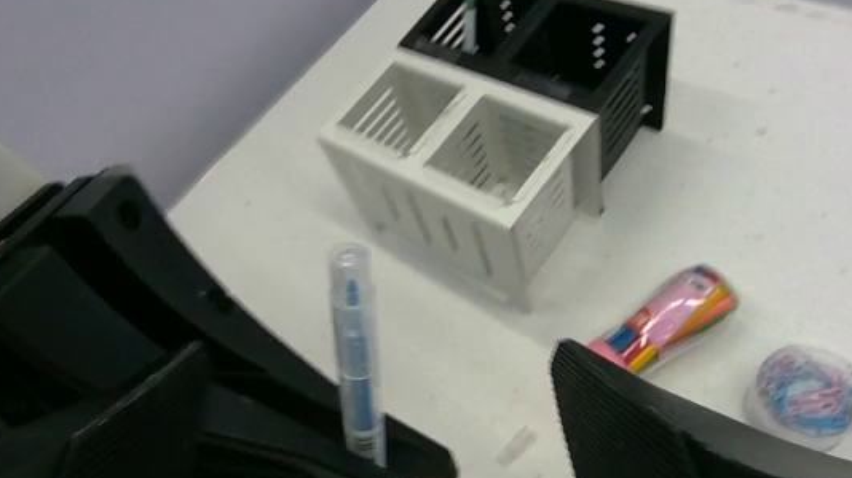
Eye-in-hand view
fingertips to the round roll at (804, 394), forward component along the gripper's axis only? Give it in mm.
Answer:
105 mm
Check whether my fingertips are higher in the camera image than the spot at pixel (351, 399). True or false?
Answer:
true
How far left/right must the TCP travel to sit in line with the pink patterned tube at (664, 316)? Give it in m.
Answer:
right: 0.197 m
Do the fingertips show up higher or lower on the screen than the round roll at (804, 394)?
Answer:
higher
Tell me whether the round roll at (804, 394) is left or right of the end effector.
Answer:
right
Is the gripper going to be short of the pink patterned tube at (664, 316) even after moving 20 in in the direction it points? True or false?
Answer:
false
